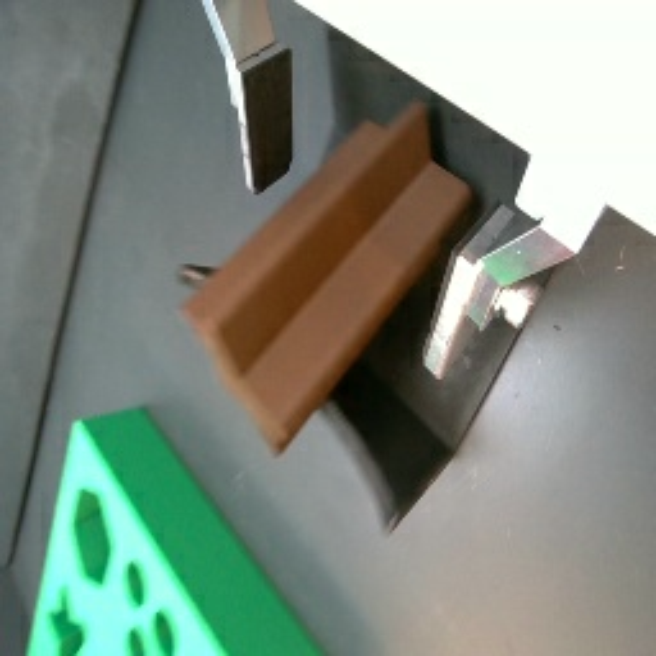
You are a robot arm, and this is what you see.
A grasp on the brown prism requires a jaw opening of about 53 mm.
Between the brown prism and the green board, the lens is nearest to the brown prism.
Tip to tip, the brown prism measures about 102 mm.
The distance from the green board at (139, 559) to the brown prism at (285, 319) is 184 mm.
